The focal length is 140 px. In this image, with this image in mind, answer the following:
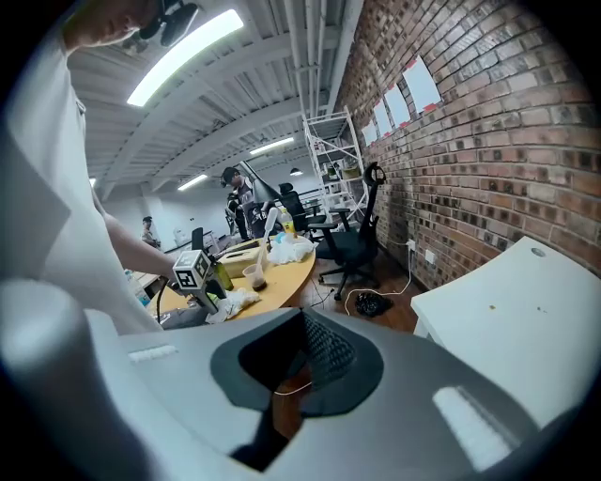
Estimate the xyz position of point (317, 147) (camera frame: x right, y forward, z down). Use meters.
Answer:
(0.215, 1.722, -1.246)

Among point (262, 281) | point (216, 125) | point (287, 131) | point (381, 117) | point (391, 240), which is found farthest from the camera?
point (287, 131)

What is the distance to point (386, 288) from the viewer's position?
3.910 feet

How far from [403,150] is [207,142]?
394.5 cm

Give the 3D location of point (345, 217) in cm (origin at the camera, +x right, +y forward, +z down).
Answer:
(49.0, 156.1, -24.2)

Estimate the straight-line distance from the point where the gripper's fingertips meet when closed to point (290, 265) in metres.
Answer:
0.482

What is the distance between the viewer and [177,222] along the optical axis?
12.313 ft

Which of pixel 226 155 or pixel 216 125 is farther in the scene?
pixel 226 155

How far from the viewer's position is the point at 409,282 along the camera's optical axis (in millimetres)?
1143

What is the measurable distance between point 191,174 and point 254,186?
16.992 feet

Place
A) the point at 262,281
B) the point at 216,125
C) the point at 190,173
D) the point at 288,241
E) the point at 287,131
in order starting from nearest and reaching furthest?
the point at 262,281
the point at 288,241
the point at 216,125
the point at 287,131
the point at 190,173

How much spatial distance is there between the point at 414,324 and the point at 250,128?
160.10 inches

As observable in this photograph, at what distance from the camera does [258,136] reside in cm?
331.7

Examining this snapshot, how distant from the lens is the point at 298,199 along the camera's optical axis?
2.572m

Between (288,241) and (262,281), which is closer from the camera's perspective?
(262,281)

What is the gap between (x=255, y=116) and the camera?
2.457 metres

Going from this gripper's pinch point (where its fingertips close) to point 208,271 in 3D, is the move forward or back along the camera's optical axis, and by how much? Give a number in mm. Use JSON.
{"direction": "forward", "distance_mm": 256}

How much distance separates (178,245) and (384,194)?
5.288 m

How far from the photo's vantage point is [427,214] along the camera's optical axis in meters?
0.806

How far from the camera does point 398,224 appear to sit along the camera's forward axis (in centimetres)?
126.0

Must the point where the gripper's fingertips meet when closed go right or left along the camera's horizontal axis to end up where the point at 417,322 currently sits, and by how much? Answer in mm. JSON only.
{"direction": "right", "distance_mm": 291}

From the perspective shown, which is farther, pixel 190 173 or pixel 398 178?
pixel 190 173

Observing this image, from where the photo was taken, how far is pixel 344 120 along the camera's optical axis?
164.8 centimetres

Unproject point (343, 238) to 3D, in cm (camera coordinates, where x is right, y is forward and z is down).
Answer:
(40.4, 135.5, -0.6)

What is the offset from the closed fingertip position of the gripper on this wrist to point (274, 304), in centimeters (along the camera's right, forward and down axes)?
(-7.0, 26.9, 13.4)

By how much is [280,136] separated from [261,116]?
50.40 inches

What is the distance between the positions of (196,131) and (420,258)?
438.2 cm
